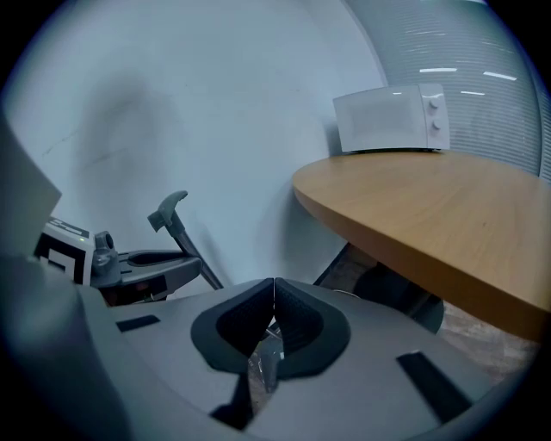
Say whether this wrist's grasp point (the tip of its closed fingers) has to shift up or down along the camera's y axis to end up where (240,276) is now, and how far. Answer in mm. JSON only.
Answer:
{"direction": "down", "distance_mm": 143}

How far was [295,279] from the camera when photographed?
0.591 meters

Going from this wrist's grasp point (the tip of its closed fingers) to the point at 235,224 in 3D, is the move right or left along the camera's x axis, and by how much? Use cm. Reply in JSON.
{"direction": "left", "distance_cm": 11.3}

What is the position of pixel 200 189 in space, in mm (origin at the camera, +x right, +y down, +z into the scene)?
(-189, -69, 288)

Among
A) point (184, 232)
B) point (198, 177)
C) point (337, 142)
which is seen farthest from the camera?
point (337, 142)

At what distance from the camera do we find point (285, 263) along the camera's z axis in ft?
1.727

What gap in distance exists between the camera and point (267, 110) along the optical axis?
0.350 metres

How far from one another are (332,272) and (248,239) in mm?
688

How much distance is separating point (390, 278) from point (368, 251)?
34.18 inches

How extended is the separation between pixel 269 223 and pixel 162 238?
315mm

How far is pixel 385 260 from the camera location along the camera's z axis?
0.236ft

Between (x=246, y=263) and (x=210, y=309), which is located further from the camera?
(x=246, y=263)

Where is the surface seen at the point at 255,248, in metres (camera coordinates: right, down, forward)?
(-0.073, 0.101, 0.421)

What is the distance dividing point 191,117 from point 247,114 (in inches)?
6.21

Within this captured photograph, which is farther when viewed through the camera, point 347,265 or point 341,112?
point 347,265

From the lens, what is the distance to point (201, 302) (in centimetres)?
6.3

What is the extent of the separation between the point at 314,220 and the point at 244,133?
0.462 meters

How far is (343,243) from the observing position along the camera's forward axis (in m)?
0.873

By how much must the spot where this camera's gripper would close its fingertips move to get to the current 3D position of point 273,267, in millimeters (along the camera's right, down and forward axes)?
(-8, 139, 379)

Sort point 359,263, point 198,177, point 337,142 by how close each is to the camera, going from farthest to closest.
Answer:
point 359,263, point 337,142, point 198,177

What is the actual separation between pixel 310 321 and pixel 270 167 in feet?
1.339

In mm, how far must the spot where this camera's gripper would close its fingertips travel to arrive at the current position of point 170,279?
111

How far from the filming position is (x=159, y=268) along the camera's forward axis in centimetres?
10.5

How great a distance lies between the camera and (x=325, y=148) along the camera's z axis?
0.567m

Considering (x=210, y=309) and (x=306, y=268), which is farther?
(x=306, y=268)

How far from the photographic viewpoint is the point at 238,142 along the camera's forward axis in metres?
0.323

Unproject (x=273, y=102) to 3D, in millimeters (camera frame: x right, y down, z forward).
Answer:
(-13, -392, 354)
